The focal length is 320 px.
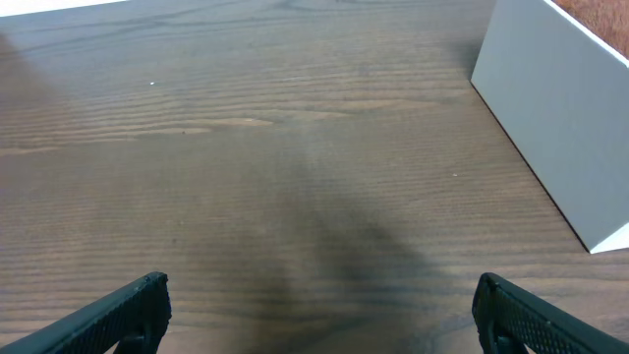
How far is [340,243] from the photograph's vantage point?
0.225 m

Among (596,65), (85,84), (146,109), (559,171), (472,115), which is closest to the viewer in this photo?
(596,65)

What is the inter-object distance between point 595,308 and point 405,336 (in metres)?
0.111

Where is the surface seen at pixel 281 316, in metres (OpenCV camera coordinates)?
(-0.022, 0.086, 0.198)

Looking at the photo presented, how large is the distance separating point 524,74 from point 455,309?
0.176 metres

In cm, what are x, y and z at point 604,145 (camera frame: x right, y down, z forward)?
(16.2, -1.8, 17.7)

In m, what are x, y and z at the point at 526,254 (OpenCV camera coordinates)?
(0.137, 0.050, 0.207)

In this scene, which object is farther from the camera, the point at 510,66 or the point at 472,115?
the point at 472,115

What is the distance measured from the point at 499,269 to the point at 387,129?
144 millimetres

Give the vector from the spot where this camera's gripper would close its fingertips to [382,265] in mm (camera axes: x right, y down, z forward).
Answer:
(45, 25, 117)

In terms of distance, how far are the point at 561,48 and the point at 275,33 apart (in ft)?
1.037

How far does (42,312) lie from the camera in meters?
0.215

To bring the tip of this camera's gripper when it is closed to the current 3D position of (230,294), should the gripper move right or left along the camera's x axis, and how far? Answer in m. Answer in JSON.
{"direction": "left", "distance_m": 0.056}

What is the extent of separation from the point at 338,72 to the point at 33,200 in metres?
0.312

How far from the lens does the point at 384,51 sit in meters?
0.362

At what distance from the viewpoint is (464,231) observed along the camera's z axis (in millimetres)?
221

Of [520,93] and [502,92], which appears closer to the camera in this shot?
[520,93]

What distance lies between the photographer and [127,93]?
0.362m

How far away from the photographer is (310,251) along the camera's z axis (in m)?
0.223

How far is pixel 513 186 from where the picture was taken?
0.785 feet

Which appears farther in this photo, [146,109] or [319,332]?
[146,109]

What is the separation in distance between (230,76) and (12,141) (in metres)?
0.236

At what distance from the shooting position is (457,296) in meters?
0.195

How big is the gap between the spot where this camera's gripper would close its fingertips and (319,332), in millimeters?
113

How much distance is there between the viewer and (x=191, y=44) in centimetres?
41.7

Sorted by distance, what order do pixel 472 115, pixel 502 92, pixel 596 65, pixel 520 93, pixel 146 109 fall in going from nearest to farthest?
pixel 596 65 → pixel 520 93 → pixel 502 92 → pixel 472 115 → pixel 146 109

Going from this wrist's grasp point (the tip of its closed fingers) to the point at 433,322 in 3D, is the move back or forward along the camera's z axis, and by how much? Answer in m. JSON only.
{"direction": "forward", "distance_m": 0.093}
